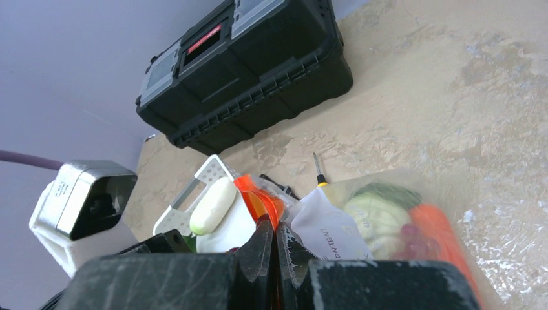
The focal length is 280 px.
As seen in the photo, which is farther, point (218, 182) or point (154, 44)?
point (154, 44)

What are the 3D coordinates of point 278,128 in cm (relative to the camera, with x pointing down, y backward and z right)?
(-6.5, -60.2, 0.0)

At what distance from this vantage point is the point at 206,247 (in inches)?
22.30

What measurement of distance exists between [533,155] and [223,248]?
19.32 inches

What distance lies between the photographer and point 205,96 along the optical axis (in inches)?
20.45

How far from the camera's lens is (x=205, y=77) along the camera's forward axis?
19.05 inches

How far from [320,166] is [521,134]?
0.901 ft

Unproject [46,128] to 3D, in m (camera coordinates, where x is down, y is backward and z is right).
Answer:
(-0.085, -0.772, -0.648)

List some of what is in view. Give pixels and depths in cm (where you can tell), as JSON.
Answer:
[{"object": "zipper", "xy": [262, 199]}, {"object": "yellow-handled screwdriver", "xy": [320, 175], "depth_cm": 46.7}, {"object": "pale green cabbage", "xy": [378, 216]}]

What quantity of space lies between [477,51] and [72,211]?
0.517 metres

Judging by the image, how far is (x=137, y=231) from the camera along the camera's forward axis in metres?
0.768

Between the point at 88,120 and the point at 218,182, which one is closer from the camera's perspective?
the point at 218,182

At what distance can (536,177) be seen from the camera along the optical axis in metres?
0.309

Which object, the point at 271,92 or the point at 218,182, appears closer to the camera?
the point at 271,92

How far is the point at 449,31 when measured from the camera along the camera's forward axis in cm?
45.2

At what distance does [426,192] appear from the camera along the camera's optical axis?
1.214ft

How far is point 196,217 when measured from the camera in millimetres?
542

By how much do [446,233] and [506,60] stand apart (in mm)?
256
